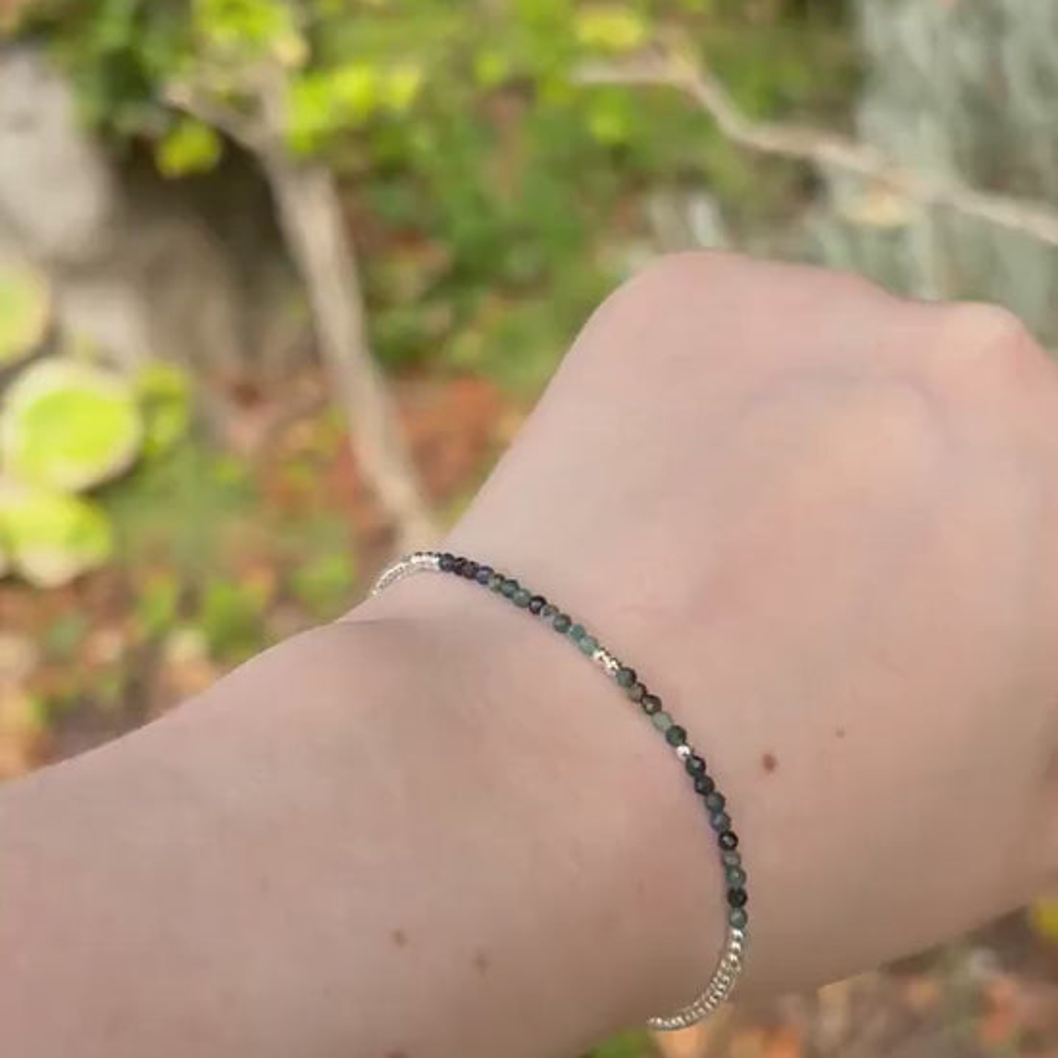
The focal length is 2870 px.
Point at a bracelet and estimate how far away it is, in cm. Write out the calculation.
Position in the image: (660, 724)
Opposite edges: (453, 554), (741, 970)
Span in the image = sqrt((741 - 453)^2 + (970 - 554)^2) = 506 px
Real span: about 5.3 cm
Distance from the camera = focal length * real span / span in the image = 2870 * 5.3 / 506 = 30.1 cm
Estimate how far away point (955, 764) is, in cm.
30.5
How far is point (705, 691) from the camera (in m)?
0.30
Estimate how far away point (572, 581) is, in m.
0.31
